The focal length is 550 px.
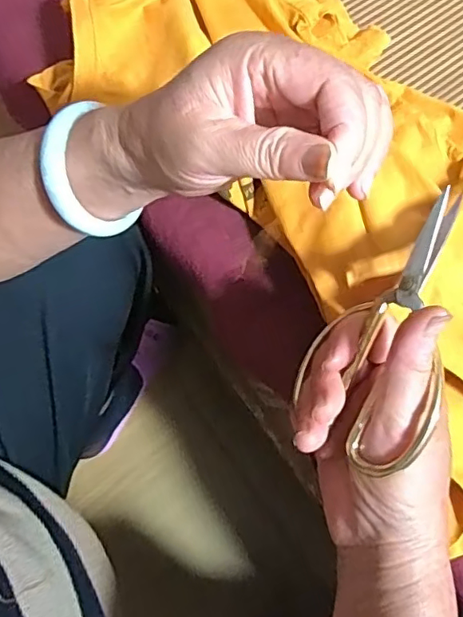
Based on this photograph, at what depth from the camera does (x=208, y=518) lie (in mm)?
768

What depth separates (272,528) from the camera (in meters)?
0.743

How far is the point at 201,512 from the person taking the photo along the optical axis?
0.772 metres

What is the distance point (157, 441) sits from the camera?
80.6 cm

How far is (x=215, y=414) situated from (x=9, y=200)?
0.534 metres

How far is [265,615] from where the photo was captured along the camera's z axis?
27.42 inches

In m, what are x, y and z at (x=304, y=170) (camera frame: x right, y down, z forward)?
(0.030, -0.056, 0.208)

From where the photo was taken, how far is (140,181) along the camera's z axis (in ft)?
0.912

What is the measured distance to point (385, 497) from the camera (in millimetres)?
260

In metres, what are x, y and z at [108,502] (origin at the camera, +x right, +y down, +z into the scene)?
(-0.149, 0.240, 0.784)

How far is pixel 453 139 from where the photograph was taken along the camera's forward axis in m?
0.390

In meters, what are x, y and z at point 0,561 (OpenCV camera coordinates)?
(-0.125, 0.136, 0.354)

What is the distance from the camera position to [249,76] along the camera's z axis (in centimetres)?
21.8

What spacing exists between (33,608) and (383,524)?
21.0 centimetres

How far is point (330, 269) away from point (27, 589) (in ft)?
0.826
